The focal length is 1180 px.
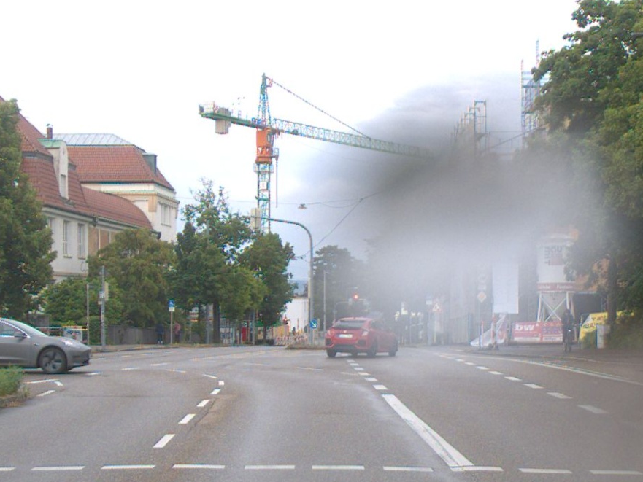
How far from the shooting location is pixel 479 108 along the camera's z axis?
263 feet

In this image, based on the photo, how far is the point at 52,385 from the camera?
25435 mm

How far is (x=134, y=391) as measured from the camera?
76.4 feet

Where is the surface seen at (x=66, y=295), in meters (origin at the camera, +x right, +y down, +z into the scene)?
(-15.23, 3.10, 70.39)

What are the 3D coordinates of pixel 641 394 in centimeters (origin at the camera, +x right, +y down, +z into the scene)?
(637, 290, 2325)

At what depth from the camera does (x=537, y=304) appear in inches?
3083

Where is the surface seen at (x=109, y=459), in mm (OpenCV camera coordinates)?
(-2254, 2214, 12470)

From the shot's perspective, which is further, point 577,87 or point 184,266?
point 184,266

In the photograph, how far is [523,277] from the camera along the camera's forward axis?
7844cm

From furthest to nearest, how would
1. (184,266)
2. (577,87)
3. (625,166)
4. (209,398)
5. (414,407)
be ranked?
1. (184,266)
2. (577,87)
3. (625,166)
4. (209,398)
5. (414,407)

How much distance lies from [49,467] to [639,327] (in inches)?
1560

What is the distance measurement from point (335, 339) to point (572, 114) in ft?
47.5

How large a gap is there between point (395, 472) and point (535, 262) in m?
68.4

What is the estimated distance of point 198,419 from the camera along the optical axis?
16.8 metres

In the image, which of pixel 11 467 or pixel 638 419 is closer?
pixel 11 467

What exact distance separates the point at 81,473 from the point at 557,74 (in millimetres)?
39561

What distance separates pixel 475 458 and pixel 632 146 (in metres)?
29.4

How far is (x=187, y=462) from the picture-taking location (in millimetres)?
12116

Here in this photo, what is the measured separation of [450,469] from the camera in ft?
38.0

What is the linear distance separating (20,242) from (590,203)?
32.3 metres

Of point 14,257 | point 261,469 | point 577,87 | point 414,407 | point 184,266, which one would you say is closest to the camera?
point 261,469

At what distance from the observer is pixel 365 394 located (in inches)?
892

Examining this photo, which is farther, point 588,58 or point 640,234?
point 588,58
